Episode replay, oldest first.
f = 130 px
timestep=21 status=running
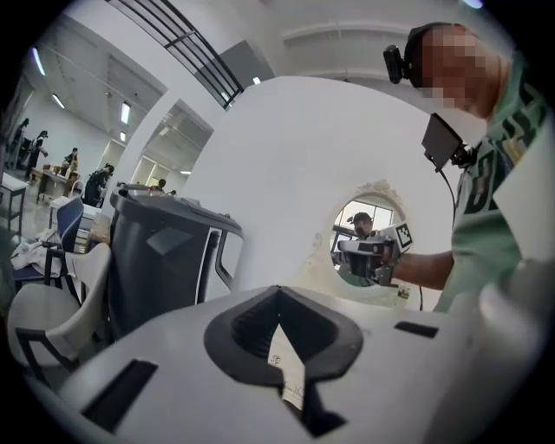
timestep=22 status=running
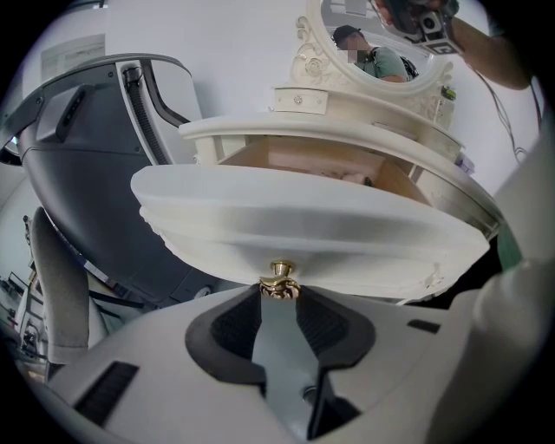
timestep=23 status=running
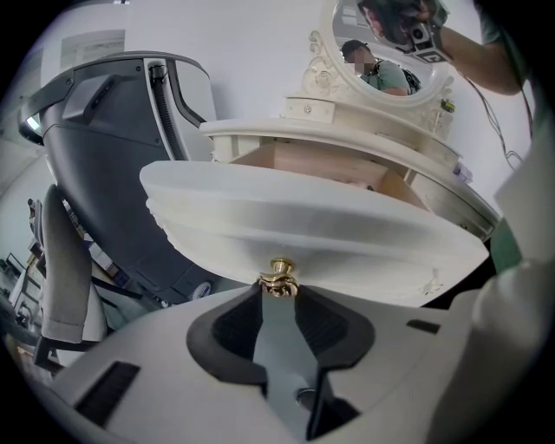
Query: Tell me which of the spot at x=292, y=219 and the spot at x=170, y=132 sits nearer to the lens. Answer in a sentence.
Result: Measured from the camera, the closer of the spot at x=292, y=219 and the spot at x=170, y=132 is the spot at x=292, y=219.
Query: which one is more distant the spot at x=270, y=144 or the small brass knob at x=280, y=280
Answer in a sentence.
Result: Between the small brass knob at x=280, y=280 and the spot at x=270, y=144, the one that lies farther from the camera is the spot at x=270, y=144.
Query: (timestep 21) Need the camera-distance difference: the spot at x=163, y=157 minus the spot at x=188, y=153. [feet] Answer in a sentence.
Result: The front-to-back separation from the spot at x=188, y=153 back to the spot at x=163, y=157 is 2.2 feet.
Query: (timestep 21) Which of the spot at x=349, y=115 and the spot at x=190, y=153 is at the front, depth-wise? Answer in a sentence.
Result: Between the spot at x=190, y=153 and the spot at x=349, y=115, the nearer to the camera turns out to be the spot at x=349, y=115.
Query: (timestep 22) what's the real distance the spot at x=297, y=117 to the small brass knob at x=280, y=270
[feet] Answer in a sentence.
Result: The distance separating the spot at x=297, y=117 and the small brass knob at x=280, y=270 is roughly 0.6 feet.
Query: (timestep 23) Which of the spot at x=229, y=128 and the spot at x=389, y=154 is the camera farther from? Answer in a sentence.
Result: Looking at the spot at x=229, y=128 and the spot at x=389, y=154, the one further back is the spot at x=229, y=128.
